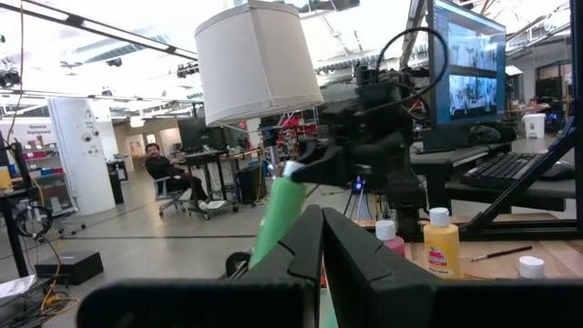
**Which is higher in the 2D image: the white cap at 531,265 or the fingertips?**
the fingertips

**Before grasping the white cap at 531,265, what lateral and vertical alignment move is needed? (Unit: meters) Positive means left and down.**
[-0.264, 0.168]

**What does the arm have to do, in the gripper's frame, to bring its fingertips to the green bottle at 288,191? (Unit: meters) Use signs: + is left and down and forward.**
[0.018, 0.089, 0.216]

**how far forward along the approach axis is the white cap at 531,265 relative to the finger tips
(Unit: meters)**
0.183

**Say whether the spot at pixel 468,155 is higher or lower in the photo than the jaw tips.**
higher

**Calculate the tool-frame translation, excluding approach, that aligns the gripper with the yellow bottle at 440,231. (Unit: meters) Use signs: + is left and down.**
[-0.191, 0.168]

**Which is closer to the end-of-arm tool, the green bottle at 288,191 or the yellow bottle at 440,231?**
green bottle

